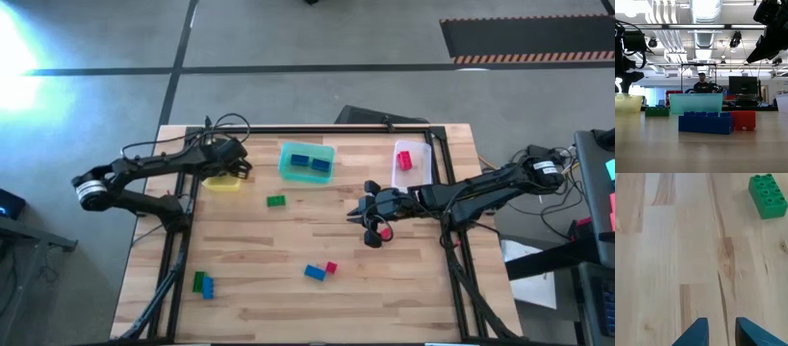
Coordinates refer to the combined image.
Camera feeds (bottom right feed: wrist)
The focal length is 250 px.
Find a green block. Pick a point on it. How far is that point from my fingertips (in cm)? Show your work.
Where the fingertips would meet: pixel (727, 331), depth ≈ 10.9 cm
Green block: pixel (768, 194), depth ≈ 31.8 cm
Forward = object depth − fingertip depth = 31.8 − 10.9 = 20.9 cm
Right of the fingertips ≈ 7.2 cm
Down from the fingertips ≈ -13.9 cm
Distance = √(forward² + right² + down²) = √(20.9² + 7.2² + (-13.9)²) = 26.1 cm
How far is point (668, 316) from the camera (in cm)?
25.2
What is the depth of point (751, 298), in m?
0.264
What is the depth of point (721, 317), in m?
0.252
